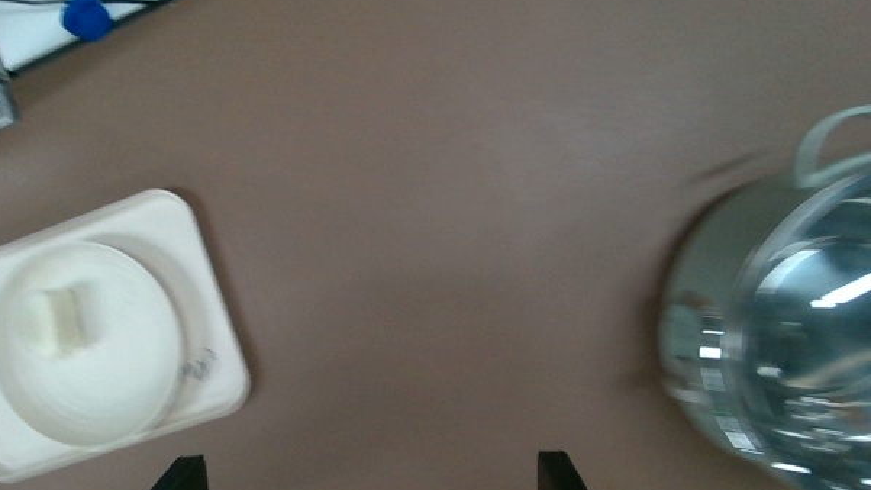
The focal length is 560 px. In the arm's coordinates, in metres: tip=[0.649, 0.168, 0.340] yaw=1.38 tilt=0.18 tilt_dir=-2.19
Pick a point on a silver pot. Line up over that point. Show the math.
Silver pot: at (736, 332)
Going straight down, the gripper lands at: (456, 308)
Gap right in the image: about 0.193 m
Gap up in the image: about 0.000 m
Image right, in the arm's axes = (cos(yaw), sin(yaw)) = (cos(1.38), sin(1.38)) = (0.190, 0.982)
Image up, in the arm's axes = (-sin(yaw), cos(yaw)) = (-0.982, 0.190)
Move = gap right * image right + gap up * image up = 0.193 * (0.190, 0.982) + 0.000 * (-0.982, 0.190) = (0.037, 0.190) m
New position = tip + move = (0.649, 0.168) + (0.037, 0.190) = (0.686, 0.358) m
Distance to move = sqrt(0.037^2 + 0.190^2) = 0.194 m
Lined up before the move (within 0.02 m)? 0.194 >= 0.02, so no
